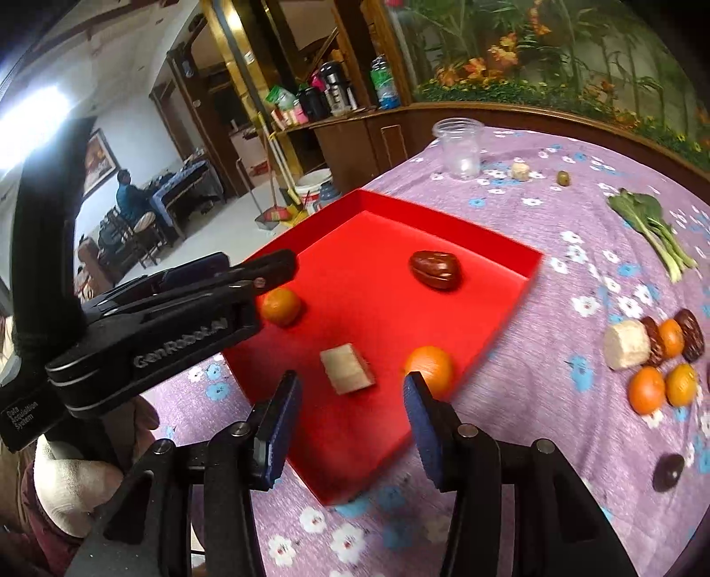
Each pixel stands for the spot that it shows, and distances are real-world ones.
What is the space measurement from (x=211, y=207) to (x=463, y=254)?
4.102 m

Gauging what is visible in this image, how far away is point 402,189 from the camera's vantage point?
37.4 cm

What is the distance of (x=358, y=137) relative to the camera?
1313mm

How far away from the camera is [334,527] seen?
124mm

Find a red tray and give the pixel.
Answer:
[497,325]

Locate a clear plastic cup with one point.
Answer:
[459, 149]

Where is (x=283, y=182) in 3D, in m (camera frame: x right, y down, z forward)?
(-0.564, -1.037, 2.063)

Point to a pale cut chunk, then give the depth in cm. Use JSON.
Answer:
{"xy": [347, 369], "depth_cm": 16.6}

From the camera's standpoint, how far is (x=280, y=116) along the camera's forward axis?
5.124 ft

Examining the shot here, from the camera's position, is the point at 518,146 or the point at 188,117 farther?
the point at 188,117

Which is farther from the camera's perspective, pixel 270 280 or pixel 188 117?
pixel 188 117

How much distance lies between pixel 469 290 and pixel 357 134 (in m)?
1.432

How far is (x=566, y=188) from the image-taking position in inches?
10.99

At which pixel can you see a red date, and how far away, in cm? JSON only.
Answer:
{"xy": [434, 270], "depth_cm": 20.9}

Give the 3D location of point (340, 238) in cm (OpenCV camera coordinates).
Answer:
(-1.2, -8.0, 31.3)

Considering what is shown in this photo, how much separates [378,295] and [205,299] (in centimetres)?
17.2

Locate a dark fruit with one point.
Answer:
(667,472)

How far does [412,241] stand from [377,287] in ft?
0.241

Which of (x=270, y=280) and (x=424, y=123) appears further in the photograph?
(x=424, y=123)

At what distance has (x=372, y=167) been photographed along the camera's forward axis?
1424 millimetres

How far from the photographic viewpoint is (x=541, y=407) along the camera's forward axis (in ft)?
0.445

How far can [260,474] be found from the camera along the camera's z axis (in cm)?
6.3
